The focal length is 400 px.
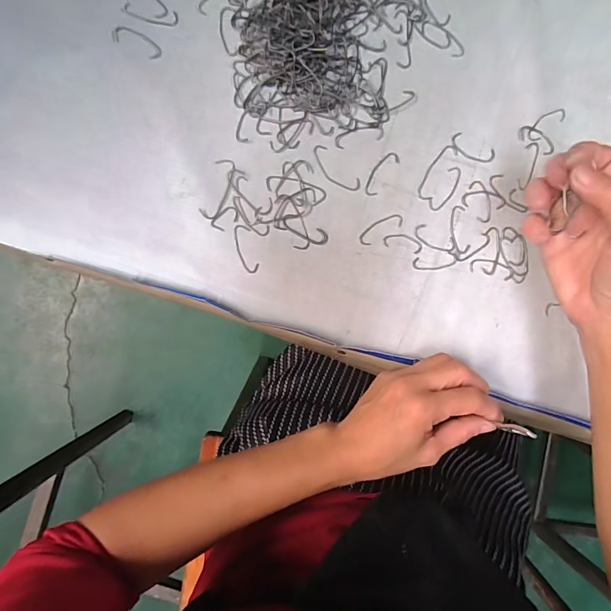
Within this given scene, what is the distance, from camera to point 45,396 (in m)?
1.17

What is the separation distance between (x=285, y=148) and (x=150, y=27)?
14.2 cm

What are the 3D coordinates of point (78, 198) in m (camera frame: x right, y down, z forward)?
(-0.181, -0.085, 0.331)

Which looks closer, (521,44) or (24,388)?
(521,44)

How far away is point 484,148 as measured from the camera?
33.3cm

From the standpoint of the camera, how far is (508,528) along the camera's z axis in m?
0.44

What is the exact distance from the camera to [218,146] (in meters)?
0.33

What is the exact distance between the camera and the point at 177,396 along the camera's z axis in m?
1.17

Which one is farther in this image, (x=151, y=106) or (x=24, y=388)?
(x=24, y=388)

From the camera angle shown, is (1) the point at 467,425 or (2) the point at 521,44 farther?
(2) the point at 521,44

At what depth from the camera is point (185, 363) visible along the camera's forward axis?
117.5 cm

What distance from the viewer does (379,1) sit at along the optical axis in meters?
0.33

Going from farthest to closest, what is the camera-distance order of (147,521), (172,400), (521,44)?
1. (172,400)
2. (521,44)
3. (147,521)

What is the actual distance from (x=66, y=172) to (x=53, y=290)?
97.7 centimetres

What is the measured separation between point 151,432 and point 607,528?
113.3cm

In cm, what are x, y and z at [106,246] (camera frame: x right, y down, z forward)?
(-16.1, -4.7, 33.1)

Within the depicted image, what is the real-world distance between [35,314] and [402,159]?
1223mm

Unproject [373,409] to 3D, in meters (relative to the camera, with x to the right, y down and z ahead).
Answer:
(0.050, 0.076, 0.283)

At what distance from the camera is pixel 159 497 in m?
0.28

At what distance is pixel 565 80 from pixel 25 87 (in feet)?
1.43

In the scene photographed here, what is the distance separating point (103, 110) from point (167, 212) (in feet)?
0.30

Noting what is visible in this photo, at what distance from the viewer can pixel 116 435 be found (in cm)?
112.6

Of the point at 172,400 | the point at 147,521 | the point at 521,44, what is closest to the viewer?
the point at 147,521
